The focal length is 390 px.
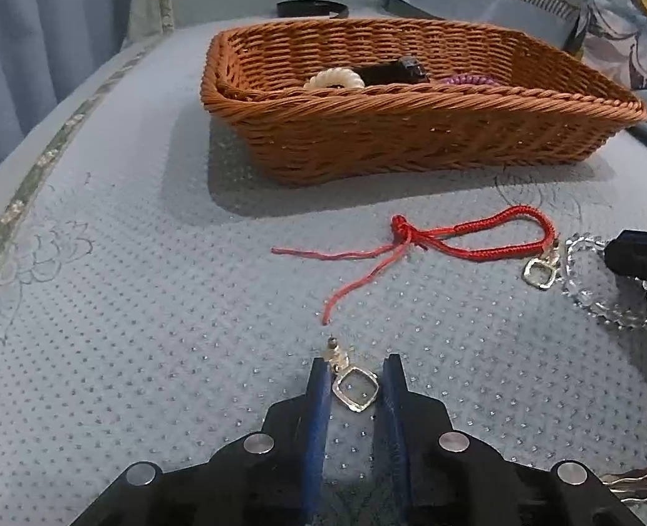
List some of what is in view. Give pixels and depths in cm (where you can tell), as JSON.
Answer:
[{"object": "wicker basket", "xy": [423, 136], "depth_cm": 18.7}, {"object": "small metal earring", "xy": [357, 390], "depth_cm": 12.2}, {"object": "bed", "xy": [122, 312], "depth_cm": 14.9}, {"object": "red cord bracelet", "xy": [485, 237]}]

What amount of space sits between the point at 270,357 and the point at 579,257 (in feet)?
0.505

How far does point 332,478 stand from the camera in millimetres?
102

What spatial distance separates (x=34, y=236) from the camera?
196 mm

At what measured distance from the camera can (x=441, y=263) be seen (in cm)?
16.2

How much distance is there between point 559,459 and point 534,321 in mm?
58

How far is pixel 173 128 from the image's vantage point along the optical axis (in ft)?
0.914

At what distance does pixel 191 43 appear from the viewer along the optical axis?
0.598 meters

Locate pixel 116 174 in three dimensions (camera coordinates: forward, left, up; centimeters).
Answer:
(23.4, 14.4, 6.1)

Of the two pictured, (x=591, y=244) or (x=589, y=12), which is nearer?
(x=591, y=244)

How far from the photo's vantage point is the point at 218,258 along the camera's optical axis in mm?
169

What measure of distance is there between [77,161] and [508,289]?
316 mm

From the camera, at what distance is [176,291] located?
15.7 centimetres

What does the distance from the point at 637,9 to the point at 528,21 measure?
0.211 meters

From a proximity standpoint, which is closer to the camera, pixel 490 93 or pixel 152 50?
pixel 490 93

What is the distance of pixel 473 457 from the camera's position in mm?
65

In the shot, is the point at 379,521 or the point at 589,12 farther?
the point at 589,12

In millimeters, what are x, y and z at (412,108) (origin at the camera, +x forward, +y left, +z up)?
(152, -37, 66)
